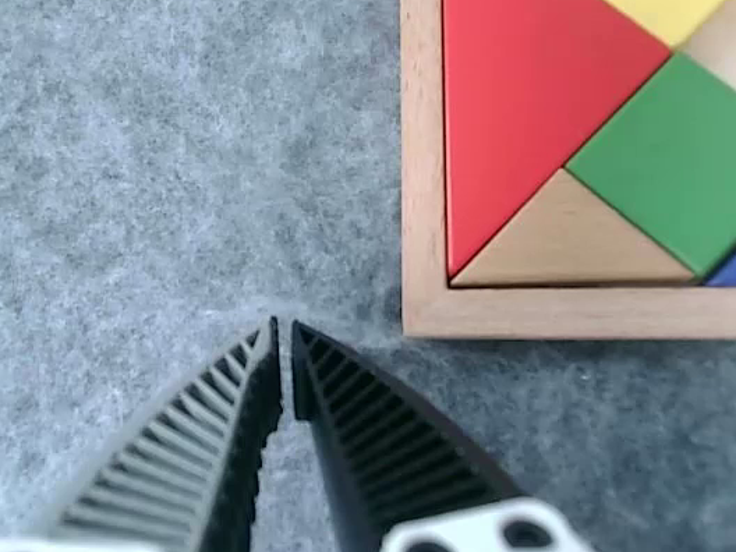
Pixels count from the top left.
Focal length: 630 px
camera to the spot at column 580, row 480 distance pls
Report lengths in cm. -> Maybe 13.5 cm.
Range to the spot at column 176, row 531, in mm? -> Roughly 78 mm.
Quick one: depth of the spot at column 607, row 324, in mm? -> The depth is 131 mm.
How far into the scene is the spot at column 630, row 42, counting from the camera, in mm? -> I'd estimate 139 mm.
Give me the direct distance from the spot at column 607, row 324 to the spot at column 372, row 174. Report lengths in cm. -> About 6.3 cm apart.
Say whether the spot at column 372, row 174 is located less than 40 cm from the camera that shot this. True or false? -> true
